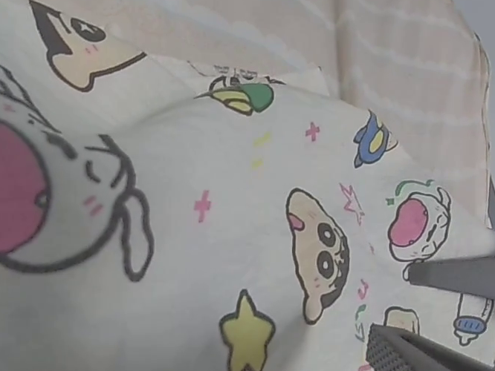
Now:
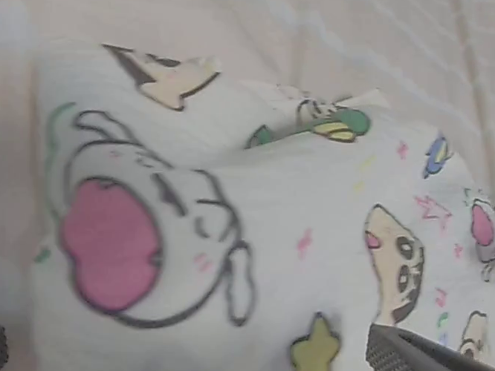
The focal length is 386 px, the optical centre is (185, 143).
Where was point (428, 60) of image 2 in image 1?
out of view
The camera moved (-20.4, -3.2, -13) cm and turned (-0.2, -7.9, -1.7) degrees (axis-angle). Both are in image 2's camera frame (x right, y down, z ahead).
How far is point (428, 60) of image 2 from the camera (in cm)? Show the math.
In image 1: out of view, so can't triangulate
Depth by eye ≈ 36.6 cm
